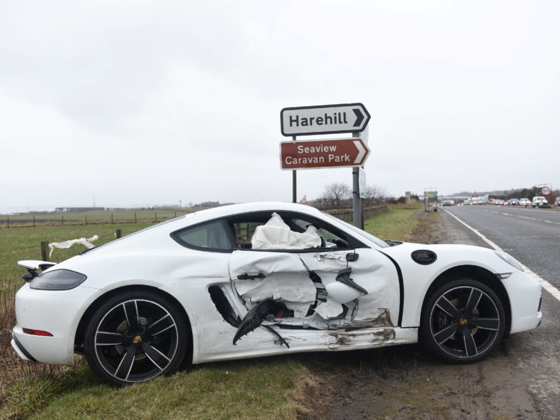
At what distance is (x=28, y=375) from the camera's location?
130 inches

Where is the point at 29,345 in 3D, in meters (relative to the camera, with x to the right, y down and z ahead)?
(-1.94, 1.05, 3.05)

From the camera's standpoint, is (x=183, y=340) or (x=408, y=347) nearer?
(x=183, y=340)

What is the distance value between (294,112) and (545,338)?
490cm

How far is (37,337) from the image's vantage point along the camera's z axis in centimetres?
302

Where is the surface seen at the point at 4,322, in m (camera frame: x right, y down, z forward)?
(-3.14, 1.29, 4.51)

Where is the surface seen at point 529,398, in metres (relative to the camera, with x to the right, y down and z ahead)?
(1.70, 1.29, 2.72)

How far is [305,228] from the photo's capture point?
3.82m

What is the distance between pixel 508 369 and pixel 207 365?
2454 mm

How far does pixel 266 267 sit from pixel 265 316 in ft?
1.40

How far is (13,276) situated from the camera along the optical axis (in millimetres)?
9431

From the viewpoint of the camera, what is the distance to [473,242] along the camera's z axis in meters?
12.0

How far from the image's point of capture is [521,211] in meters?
37.6

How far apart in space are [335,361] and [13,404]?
2.52 m

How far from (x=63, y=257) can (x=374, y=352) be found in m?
12.1

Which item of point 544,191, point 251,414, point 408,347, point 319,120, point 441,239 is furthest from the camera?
point 544,191

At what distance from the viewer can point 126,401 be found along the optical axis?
2.78 metres

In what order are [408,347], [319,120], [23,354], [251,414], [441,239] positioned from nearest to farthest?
1. [251,414]
2. [23,354]
3. [408,347]
4. [319,120]
5. [441,239]

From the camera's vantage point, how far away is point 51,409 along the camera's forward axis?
2.74m

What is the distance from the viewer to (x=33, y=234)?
28.6 m

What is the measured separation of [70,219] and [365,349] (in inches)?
2142

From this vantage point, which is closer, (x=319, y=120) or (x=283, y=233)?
(x=283, y=233)

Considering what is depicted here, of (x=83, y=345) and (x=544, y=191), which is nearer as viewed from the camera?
(x=83, y=345)
